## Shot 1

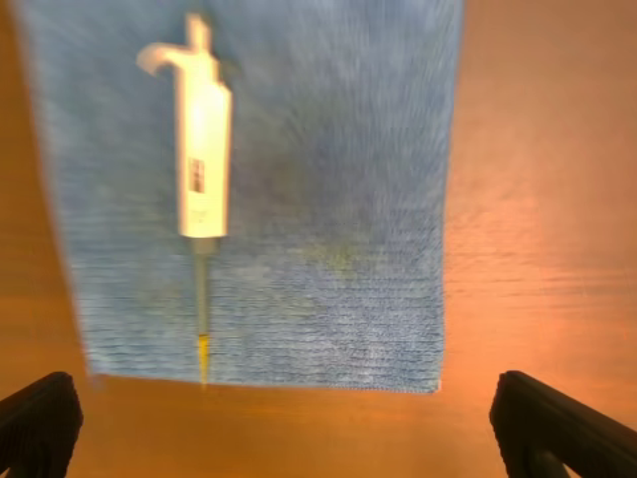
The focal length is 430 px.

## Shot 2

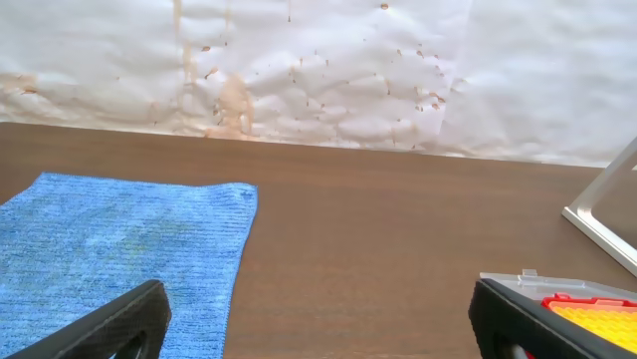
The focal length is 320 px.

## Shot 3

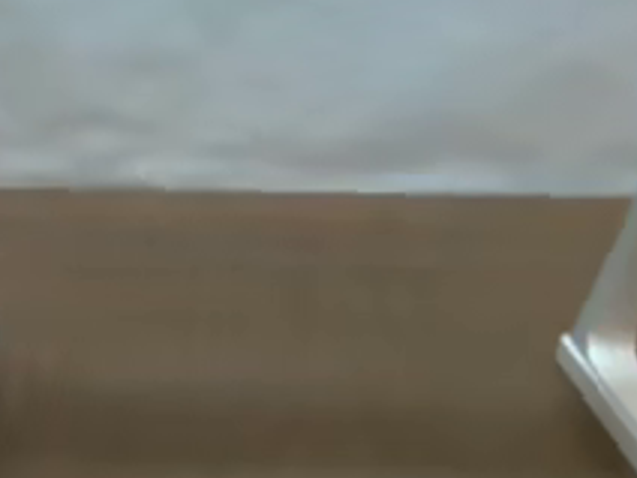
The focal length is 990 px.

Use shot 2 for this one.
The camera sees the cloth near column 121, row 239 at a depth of 34cm.
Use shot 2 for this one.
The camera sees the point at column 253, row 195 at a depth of 43cm.
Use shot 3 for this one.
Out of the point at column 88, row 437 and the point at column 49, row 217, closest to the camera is the point at column 88, row 437.
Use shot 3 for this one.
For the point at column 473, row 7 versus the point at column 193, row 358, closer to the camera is the point at column 193, row 358.
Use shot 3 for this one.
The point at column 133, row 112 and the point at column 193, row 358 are 20cm apart.
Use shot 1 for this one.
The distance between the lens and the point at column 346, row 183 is 27cm.
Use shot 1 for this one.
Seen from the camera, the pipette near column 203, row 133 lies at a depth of 25cm.
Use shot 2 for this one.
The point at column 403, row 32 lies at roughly 53cm from the camera.
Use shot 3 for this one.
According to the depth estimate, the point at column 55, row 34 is 56cm from the camera.
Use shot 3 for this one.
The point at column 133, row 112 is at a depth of 58cm.
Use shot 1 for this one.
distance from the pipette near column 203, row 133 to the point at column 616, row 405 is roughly 33cm
